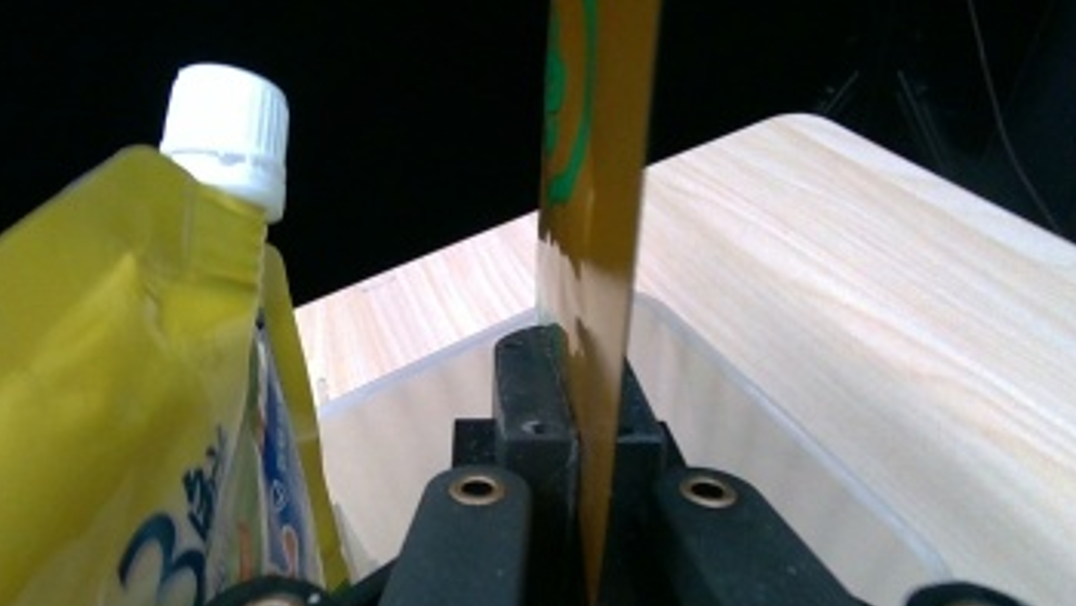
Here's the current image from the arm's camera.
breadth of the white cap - 20 mm
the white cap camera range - 107 mm
